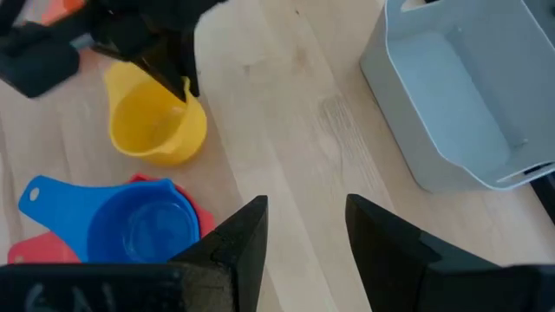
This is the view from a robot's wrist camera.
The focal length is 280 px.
1. If this image were split down the middle into two tiles, which tile would lack the bright blue cup located at [127, 224], left or right?
a. right
b. left
a. right
2. If the left half of the photo were blacked out, could you still see the part of the pale grey basket located at [457, 61]?
a. no
b. yes
b. yes
3. If the image were cropped to keep only x >= width / 2, would the yellow cup located at [157, 122] be cut out?
a. yes
b. no
a. yes
